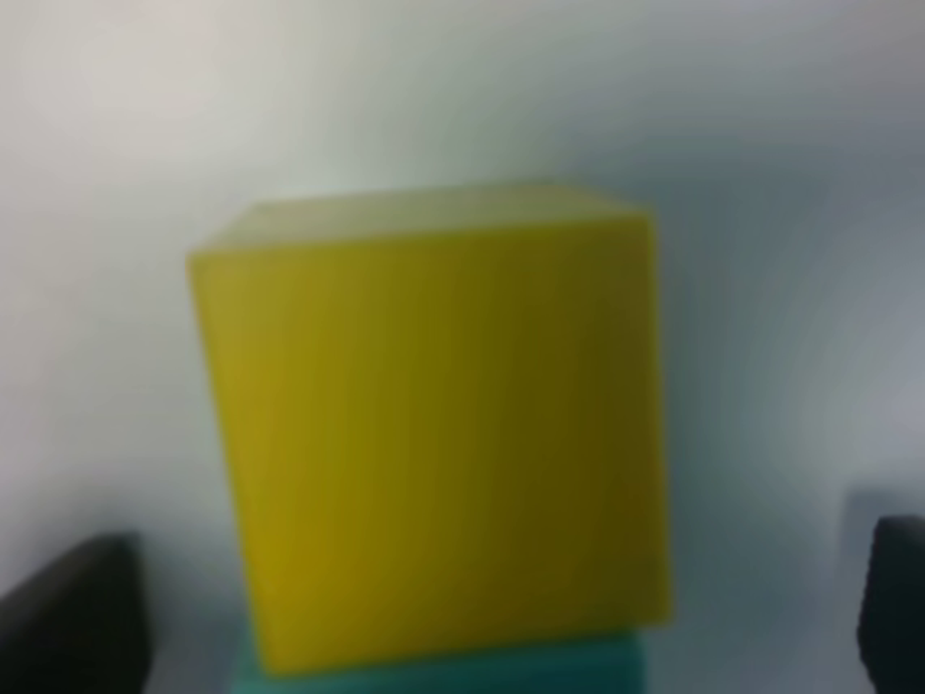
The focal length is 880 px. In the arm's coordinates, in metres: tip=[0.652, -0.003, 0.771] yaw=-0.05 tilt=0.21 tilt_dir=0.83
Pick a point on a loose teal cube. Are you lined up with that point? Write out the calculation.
Loose teal cube: at (434, 673)
Spot straight below the gripper: (477, 551)
Offset right in the picture ≈ -0.011 m
Offset up in the picture ≈ 0.005 m, after correcting for the viewing angle (in raw pixels, the point is below the landing spot)
Picture right, in the arm's axes = (cos(yaw), sin(yaw)) = (cos(-0.05), sin(-0.05)) = (0.999, -0.050)
Picture up, in the arm's axes = (-sin(yaw), cos(yaw)) = (0.050, 0.999)
Move = offset right × picture right + offset up × picture up = -0.011 × (0.999, -0.050) + 0.005 × (0.050, 0.999) = (-0.011, 0.006) m
Goal = tip + move = (0.652, -0.003) + (-0.011, 0.006) = (0.641, 0.003) m
Length of the move = √((-0.011)² + 0.006²) = 0.013 m
Lined up (within 0.02 m)? 0.013 < 0.02, so yes
